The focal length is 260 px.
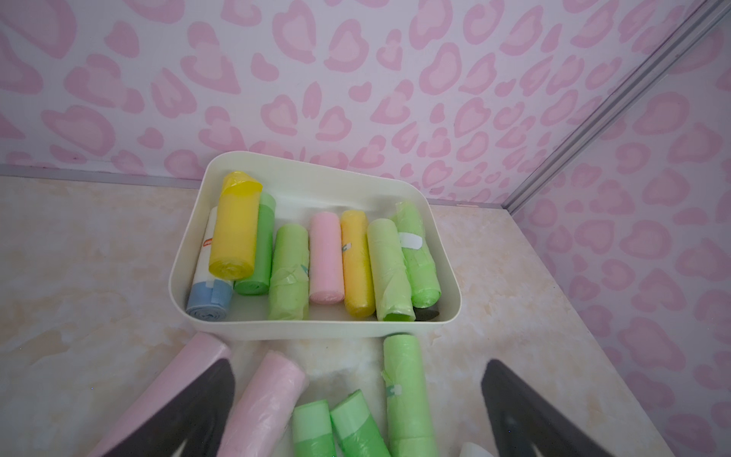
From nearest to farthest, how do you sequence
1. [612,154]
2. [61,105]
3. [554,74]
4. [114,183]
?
[61,105] → [114,183] → [554,74] → [612,154]

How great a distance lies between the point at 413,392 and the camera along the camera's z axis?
29.7cm

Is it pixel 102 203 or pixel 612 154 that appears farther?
pixel 612 154

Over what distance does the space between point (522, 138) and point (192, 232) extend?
64.0 centimetres

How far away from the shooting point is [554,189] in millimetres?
637

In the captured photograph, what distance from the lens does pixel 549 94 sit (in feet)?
1.598

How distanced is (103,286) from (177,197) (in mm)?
149

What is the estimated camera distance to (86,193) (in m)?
0.358

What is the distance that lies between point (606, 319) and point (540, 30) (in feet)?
1.810

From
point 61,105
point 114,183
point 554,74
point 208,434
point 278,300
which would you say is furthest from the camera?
point 554,74

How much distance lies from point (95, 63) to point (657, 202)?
911mm

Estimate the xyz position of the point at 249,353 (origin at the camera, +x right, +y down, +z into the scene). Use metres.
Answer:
(-0.129, 0.142, 0.306)

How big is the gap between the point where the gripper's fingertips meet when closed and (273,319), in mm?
227

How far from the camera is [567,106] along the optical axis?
520 millimetres

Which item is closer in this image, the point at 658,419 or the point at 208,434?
the point at 208,434

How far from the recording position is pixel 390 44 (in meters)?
0.364

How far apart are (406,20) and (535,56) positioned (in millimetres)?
244

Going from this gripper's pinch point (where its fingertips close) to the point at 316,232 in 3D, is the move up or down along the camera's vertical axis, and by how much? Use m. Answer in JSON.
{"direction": "up", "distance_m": 0.044}

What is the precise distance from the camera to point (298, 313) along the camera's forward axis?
30.3 cm

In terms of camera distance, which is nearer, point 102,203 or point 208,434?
point 208,434

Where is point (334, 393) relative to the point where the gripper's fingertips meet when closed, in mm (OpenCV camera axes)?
(-27, 137, 215)

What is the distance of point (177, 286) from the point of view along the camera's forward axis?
269 mm

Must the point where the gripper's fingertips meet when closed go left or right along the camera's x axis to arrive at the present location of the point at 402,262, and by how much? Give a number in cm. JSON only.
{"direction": "right", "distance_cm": 6.1}

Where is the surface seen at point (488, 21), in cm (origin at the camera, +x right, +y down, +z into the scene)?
(19.0, -28.0, 36.9)

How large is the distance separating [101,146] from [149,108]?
0.331 ft

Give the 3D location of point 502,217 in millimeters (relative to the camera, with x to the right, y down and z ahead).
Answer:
(377, -25, 662)

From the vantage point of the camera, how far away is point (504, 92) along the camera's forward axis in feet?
1.521
